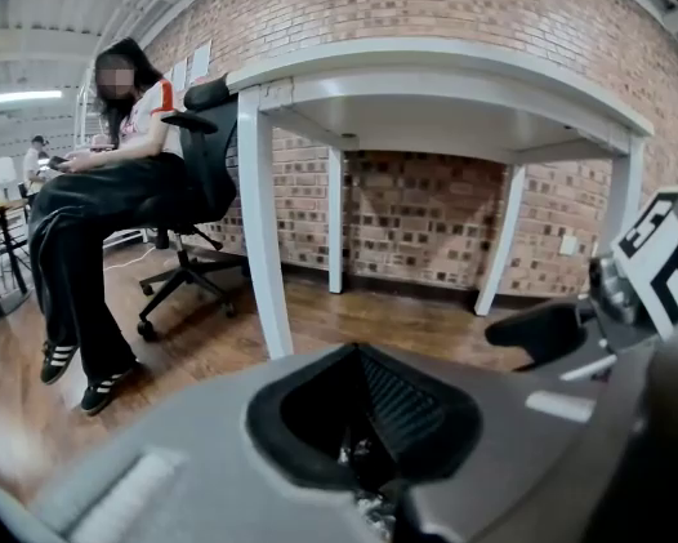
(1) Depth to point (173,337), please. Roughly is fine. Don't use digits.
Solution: Six hundred eighteen millimetres
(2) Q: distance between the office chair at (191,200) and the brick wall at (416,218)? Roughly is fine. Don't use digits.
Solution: Nine hundred seventeen millimetres
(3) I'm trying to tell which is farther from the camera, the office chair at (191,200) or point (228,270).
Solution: Point (228,270)
